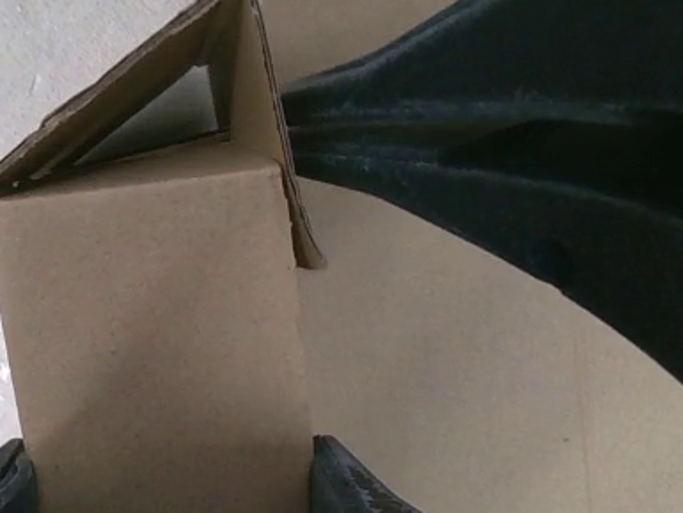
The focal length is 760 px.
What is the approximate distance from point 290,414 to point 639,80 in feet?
0.237

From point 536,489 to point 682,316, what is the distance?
6.84 inches

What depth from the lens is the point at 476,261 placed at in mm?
236

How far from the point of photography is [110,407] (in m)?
0.122

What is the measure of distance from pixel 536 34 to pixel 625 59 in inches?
0.62

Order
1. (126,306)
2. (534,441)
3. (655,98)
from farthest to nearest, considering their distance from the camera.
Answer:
(534,441) > (126,306) > (655,98)

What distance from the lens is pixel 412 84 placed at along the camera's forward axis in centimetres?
12.7

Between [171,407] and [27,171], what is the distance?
4.7 cm

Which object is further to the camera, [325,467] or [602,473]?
[602,473]

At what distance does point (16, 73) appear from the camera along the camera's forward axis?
0.646ft

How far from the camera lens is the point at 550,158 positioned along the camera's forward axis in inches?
4.47

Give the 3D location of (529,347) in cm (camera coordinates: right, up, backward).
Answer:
(5.6, -2.8, -24.4)

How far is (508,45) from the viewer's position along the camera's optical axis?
11.1cm

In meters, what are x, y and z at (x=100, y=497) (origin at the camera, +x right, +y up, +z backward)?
(-0.041, -0.042, -0.124)

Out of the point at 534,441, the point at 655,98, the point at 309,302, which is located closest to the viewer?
the point at 655,98

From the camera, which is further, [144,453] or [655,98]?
[144,453]

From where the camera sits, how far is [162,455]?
125mm

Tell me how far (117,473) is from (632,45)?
0.097 m

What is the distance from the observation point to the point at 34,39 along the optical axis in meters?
0.197

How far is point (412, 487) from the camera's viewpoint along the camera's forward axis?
23.9 centimetres

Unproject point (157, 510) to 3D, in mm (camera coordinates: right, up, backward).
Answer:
(-32, -44, -126)

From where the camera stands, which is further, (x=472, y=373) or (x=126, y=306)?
(x=472, y=373)

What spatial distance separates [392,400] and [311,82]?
0.116 m
